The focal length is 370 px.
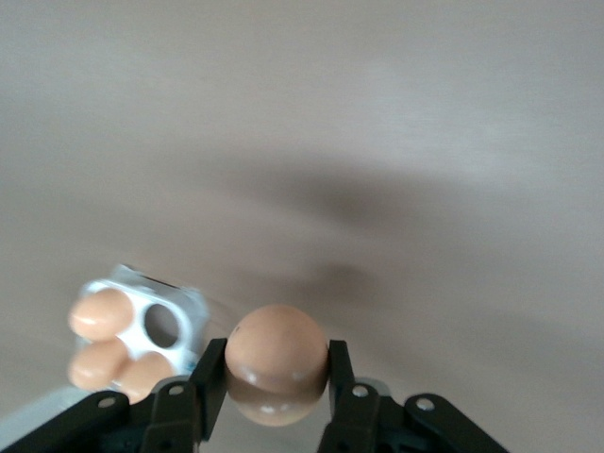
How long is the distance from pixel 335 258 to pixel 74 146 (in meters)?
0.255

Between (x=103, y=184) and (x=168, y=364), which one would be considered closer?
(x=168, y=364)

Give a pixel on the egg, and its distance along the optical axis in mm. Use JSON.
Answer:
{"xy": [276, 361], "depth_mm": 133}

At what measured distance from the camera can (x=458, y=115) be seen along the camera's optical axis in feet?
0.813

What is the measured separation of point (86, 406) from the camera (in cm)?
10.5

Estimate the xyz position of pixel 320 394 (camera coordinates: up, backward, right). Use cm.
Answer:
(-6.5, -14.1, 0.6)

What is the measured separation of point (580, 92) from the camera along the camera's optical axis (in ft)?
0.749

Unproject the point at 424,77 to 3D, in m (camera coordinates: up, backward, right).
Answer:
(0.103, -0.249, 0.082)

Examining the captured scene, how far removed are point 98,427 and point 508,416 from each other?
0.945 ft

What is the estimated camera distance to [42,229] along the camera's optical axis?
35.2cm

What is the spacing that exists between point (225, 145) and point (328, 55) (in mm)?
104

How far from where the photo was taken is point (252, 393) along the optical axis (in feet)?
0.433

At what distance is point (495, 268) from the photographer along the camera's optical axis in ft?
0.848

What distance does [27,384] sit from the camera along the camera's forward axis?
0.393 m

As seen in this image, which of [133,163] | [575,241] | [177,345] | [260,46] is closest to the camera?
[575,241]

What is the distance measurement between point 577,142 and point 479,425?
217 millimetres

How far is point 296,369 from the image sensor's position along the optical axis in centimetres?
13.3

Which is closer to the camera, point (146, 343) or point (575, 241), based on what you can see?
point (575, 241)
